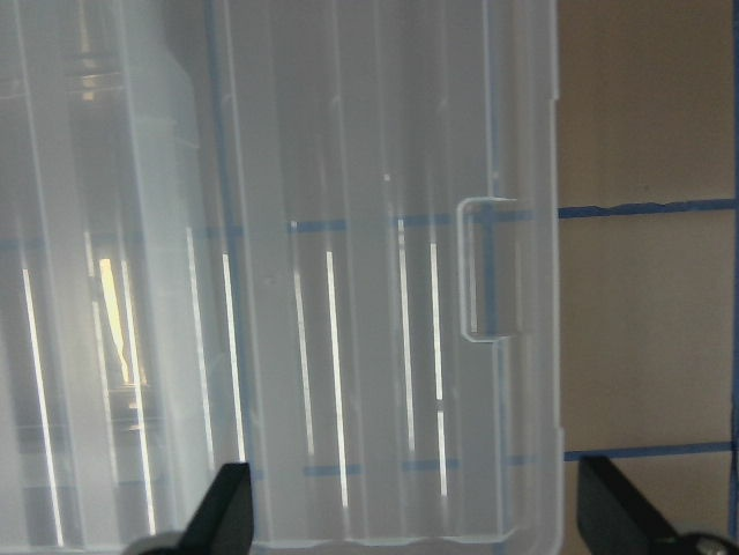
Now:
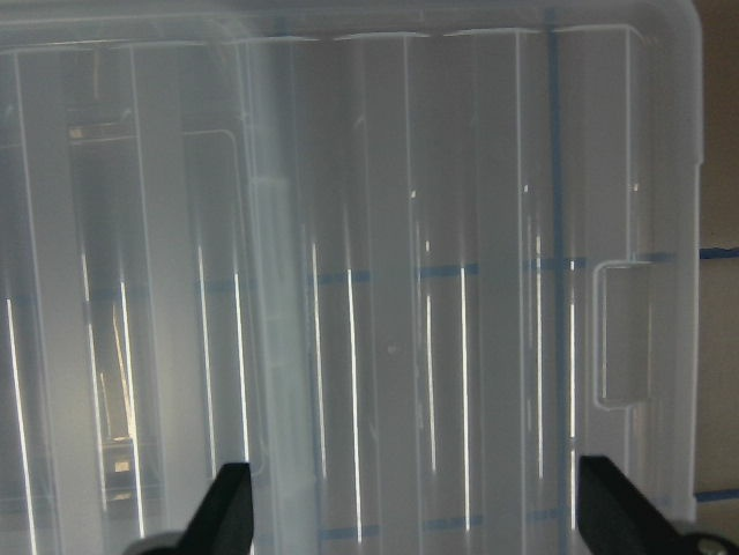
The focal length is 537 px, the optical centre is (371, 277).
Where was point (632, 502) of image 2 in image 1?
on the gripper
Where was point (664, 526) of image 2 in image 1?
on the gripper
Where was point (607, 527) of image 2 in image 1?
on the gripper
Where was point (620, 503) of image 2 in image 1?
on the gripper
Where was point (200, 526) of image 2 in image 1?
on the gripper
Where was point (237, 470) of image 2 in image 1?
on the gripper
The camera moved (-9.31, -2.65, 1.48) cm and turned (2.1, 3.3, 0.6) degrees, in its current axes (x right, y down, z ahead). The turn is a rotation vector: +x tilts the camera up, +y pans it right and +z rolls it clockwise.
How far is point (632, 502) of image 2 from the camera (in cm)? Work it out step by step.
In image 1: it moves with the camera, so can't triangulate
Depth ≈ 11.9 cm
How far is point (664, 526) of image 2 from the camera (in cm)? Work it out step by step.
In image 1: it moves with the camera, so can't triangulate
Depth ≈ 11.1 cm
